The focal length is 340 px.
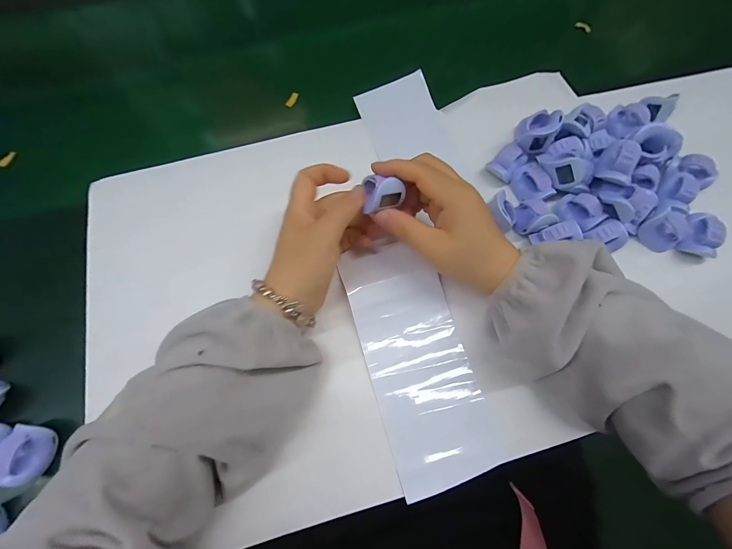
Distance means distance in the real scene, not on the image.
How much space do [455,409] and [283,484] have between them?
14.7 centimetres

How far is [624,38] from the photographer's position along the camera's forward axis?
77.7 centimetres

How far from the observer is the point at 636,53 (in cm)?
76.6

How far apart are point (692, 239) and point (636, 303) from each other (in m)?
0.137

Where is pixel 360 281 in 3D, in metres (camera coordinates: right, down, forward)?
(-0.005, 0.007, 0.308)

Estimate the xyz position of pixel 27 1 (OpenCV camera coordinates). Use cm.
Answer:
(-95.8, -77.3, 95.2)

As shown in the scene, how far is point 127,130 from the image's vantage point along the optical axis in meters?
1.239

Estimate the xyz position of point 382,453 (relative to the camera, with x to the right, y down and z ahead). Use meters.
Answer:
(0.013, 0.142, 0.266)

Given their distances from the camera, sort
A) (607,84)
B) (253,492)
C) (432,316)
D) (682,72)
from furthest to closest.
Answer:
(607,84) > (682,72) > (432,316) > (253,492)

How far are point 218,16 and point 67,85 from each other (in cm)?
55.9

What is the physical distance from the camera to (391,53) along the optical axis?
1.290 metres

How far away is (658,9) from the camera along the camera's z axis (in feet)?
2.290

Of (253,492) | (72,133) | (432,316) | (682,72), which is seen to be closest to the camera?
(253,492)

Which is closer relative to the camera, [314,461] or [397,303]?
[314,461]

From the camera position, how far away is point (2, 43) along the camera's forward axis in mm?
939

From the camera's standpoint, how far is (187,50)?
1252 mm

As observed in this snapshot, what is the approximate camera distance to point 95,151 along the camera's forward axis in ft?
3.906

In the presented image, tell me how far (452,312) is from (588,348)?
106 mm

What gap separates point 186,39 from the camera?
4.046 ft

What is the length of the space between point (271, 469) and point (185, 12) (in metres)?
1.534

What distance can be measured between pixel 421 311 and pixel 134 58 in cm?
146.2

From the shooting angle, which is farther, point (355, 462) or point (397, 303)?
point (397, 303)

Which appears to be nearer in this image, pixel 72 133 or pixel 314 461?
pixel 314 461
